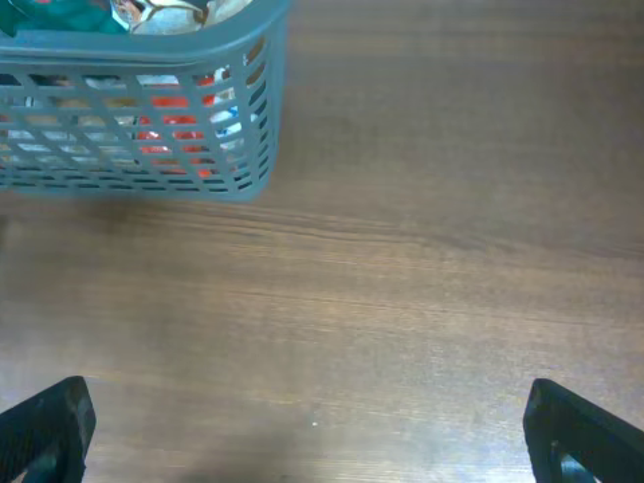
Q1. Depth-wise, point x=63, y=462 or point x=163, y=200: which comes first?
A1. Point x=63, y=462.

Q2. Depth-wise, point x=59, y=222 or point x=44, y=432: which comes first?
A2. Point x=44, y=432.

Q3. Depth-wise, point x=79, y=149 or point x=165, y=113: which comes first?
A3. Point x=165, y=113.

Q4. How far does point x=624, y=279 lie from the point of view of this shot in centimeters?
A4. 47.5 cm.

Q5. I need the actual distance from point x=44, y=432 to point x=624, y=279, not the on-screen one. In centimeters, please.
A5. 54.8 cm.

